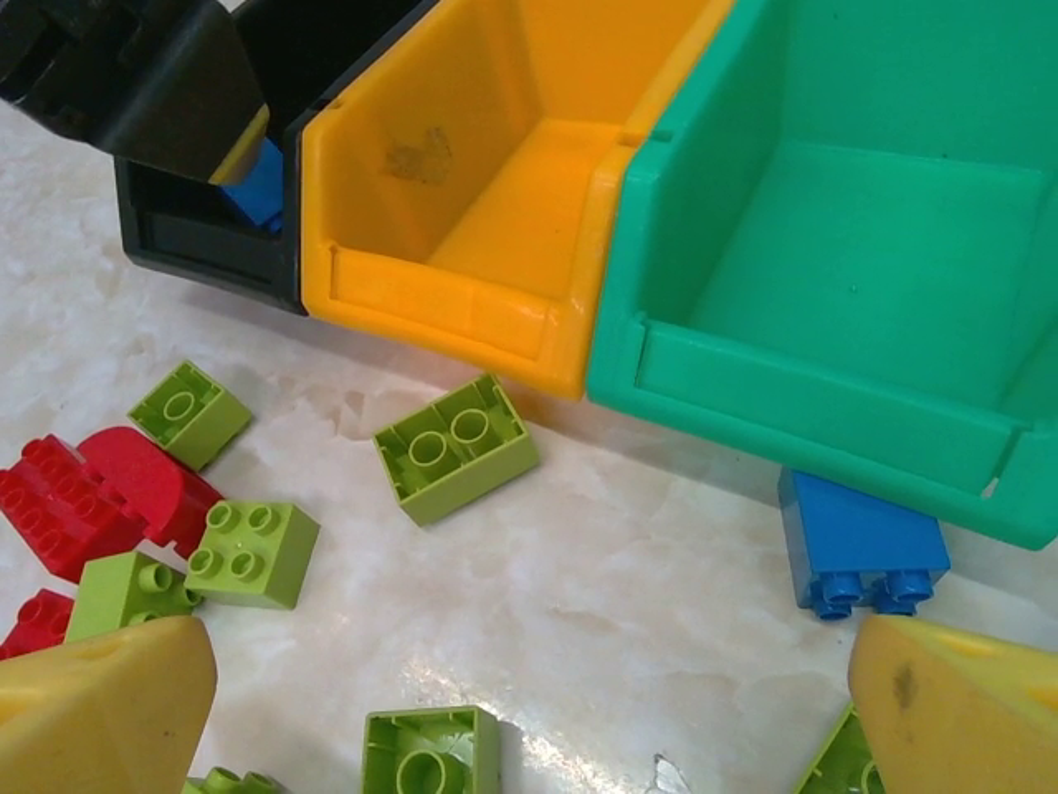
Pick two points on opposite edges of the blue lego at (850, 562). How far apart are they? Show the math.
Real size ≈ 3.4 cm
Endpoints: (832, 619), (872, 498)
Size in the image = √((872 − 832)² + (619 − 498)²) = 127 px
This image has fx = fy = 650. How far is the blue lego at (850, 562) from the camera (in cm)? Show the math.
Distance = focal length × real size / size in the image = 650 × 3.4 / 127 = 17.4 cm
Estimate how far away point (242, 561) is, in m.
0.21
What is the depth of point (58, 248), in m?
0.38
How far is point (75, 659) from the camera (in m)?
0.08
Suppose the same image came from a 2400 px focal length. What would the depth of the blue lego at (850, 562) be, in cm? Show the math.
Distance = focal length × real size / size in the image = 2400 × 3.4 / 127 = 64.3 cm
